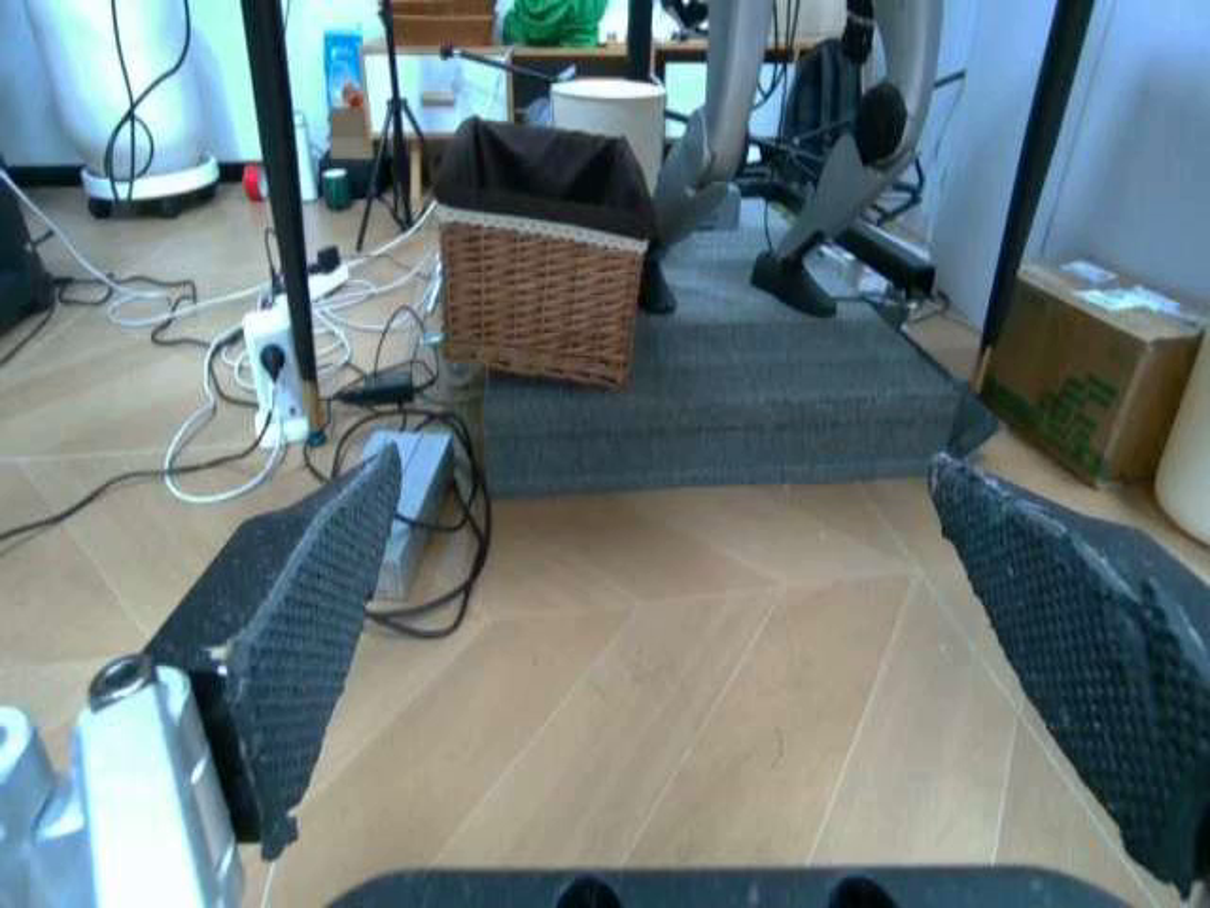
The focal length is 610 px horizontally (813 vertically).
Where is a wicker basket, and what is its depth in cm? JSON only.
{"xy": [539, 292], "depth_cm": 91.4}
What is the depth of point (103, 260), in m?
1.736
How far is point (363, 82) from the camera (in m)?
2.124
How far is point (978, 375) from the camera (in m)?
1.195
